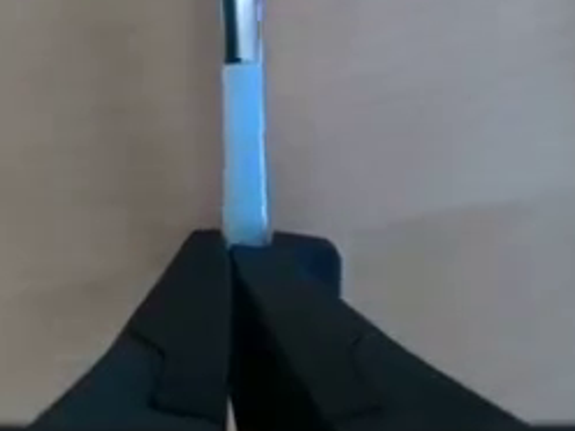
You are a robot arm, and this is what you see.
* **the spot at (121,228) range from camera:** 4.3in
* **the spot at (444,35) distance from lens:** 4.4in
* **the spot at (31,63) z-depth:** 3.9in
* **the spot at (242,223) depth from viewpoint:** 4.3in
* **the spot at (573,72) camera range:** 4.6in
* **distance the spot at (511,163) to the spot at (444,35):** 0.9in
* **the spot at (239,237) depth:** 4.3in
